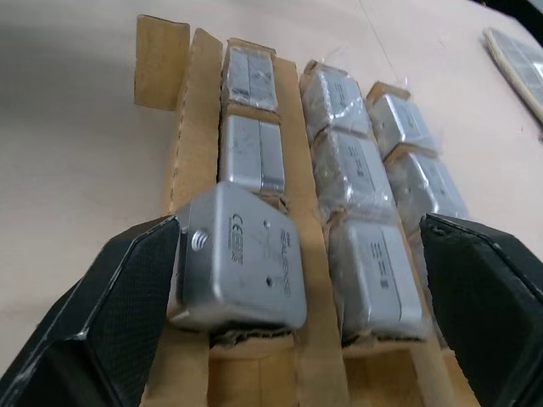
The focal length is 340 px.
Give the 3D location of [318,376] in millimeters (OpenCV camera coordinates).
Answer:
(15, 53, 101)

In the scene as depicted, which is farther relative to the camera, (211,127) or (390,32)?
(390,32)

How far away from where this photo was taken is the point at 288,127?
159mm

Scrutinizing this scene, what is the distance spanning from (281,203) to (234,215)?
0.034 metres

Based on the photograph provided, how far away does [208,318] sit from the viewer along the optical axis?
0.089 m

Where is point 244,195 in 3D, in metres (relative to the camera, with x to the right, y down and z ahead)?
(-0.007, -0.002, 0.111)

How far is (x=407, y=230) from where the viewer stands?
6.20 inches

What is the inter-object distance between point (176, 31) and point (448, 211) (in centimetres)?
15.7

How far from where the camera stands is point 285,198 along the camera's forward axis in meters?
0.133

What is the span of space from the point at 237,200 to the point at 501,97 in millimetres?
398

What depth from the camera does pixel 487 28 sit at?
45.8 cm

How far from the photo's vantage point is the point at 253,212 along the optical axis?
0.109m

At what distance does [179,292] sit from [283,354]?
3.9 cm

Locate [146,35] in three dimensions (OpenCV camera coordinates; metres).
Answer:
(-0.059, -0.082, 0.165)

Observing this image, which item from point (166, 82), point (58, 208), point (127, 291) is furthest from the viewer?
point (166, 82)

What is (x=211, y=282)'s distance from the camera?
0.085 m

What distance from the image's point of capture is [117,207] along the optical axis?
5.89 inches

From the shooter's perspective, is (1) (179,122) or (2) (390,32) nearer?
(1) (179,122)

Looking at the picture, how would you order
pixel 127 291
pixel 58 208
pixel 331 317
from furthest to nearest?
pixel 58 208
pixel 331 317
pixel 127 291

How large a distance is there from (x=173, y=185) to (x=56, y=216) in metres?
0.054

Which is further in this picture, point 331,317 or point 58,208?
point 58,208

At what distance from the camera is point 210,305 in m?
0.085

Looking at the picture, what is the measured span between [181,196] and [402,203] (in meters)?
0.107
